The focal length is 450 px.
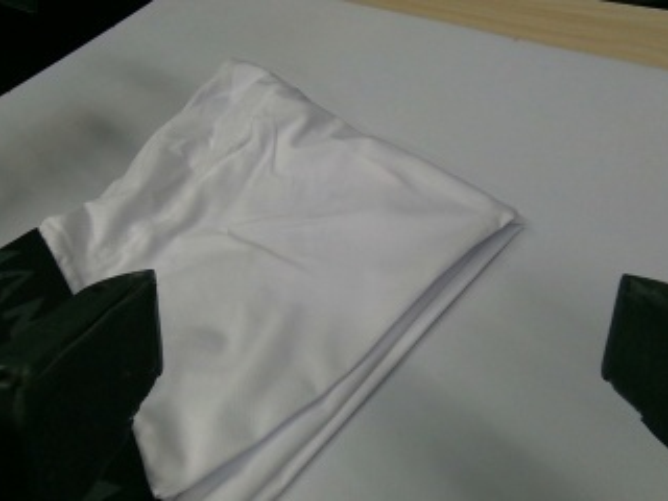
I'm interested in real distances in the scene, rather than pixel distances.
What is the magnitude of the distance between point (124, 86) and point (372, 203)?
0.28 metres

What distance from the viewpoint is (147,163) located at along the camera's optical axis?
256 millimetres

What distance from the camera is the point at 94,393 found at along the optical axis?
67 mm

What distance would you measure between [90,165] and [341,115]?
187mm

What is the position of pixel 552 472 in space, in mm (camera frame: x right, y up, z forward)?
(71, -73, 147)

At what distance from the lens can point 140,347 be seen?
3.19 inches

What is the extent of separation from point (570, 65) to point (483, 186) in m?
0.11

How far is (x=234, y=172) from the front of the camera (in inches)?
10.38

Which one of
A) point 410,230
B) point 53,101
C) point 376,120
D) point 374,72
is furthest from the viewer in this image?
point 53,101

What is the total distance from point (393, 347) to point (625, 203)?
0.12 m

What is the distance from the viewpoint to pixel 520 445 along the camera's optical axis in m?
0.15

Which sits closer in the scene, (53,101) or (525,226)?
(525,226)

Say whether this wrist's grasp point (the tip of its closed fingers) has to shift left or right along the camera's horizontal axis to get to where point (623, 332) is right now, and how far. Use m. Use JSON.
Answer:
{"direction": "right", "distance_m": 0.041}

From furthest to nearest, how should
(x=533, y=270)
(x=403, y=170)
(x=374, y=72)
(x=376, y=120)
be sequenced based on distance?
(x=374, y=72) > (x=376, y=120) > (x=403, y=170) > (x=533, y=270)

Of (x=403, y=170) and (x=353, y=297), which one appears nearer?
(x=353, y=297)

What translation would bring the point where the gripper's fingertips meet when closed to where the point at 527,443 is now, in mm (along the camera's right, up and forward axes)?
(57, -57, 41)

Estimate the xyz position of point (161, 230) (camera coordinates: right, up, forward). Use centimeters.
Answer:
(-9.2, 1.1, 24.3)

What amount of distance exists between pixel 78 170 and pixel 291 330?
0.755 feet

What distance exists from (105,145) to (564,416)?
1.121 feet

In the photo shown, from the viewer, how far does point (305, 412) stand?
0.18 metres

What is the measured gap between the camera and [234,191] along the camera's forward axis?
26.3cm

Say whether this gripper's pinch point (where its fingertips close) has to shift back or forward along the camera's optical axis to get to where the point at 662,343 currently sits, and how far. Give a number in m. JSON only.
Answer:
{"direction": "back", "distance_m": 0.042}

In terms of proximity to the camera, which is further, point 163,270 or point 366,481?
point 163,270

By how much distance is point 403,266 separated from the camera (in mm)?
207

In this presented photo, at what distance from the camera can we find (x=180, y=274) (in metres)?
0.24

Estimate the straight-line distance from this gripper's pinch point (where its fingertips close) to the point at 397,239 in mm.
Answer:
108

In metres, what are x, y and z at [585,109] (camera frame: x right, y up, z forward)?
(0.137, 0.077, 0.245)
